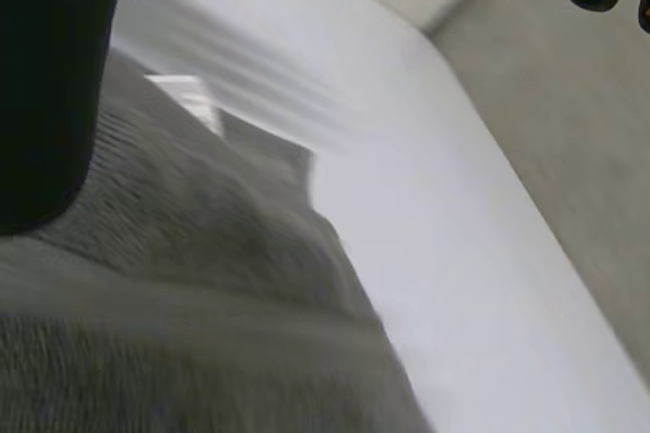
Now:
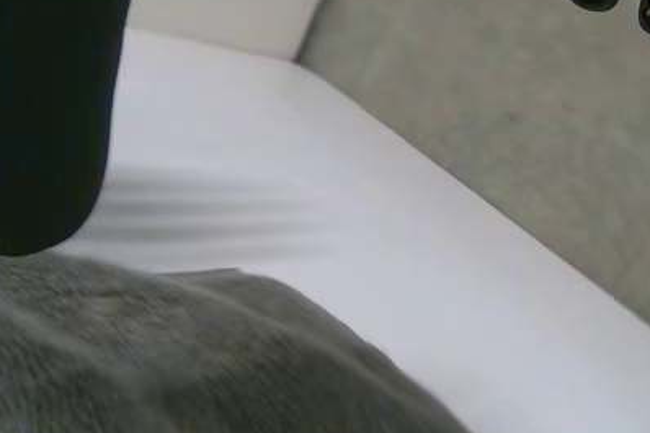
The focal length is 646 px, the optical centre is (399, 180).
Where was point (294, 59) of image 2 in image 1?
[425, 32]
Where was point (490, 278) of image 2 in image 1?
[536, 311]
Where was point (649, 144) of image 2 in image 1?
out of view
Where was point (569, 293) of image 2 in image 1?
[605, 359]
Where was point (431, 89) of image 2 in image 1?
[546, 109]
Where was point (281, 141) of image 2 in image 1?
[388, 98]
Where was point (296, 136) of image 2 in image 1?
[403, 100]
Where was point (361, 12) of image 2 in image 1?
[507, 10]
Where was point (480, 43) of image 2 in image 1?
[613, 83]
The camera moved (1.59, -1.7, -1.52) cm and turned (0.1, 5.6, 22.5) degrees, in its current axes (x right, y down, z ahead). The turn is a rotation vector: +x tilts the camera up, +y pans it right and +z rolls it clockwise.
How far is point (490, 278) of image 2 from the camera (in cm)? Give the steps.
Same point in image 1: (536, 311)
Lens distortion: small
With the camera's turn undone = (536, 311) rotated by (-0.1, -5.6, -22.5) degrees = (512, 260)
Disparity in x = 512 - 490 = 22 px
Pixels from centre = 512 - 399 = 113 px
Depth = (focal length * move right - pixels from centre * move ahead) / disparity = (646 * 1.59 - 113 * (-1.52)) / 22 = (1027.14 - (-171.76)) / 22 = 1198.9 / 22 = 54.5 cm
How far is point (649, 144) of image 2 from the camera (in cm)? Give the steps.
Same point in image 1: out of view, so can't triangulate
Depth ≈ 65.0 cm
